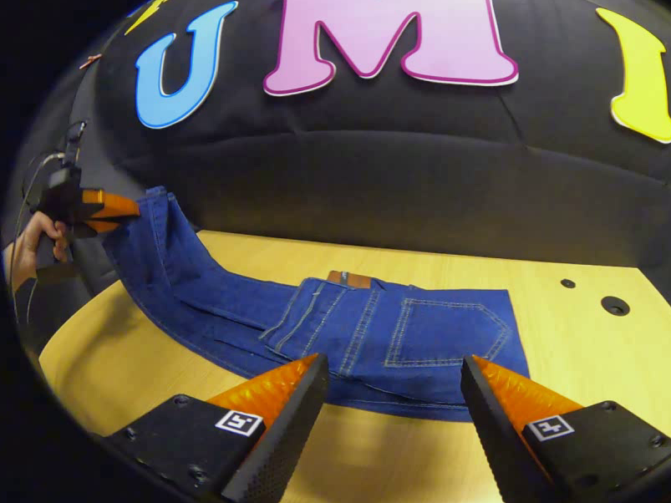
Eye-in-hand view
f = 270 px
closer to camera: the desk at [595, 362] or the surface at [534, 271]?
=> the desk at [595, 362]
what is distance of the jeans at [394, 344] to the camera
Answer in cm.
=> 26.6cm
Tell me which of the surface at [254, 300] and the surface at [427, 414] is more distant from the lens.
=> the surface at [254, 300]
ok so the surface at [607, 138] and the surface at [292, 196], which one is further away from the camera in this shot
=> the surface at [292, 196]
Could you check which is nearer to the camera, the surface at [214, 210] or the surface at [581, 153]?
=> the surface at [581, 153]
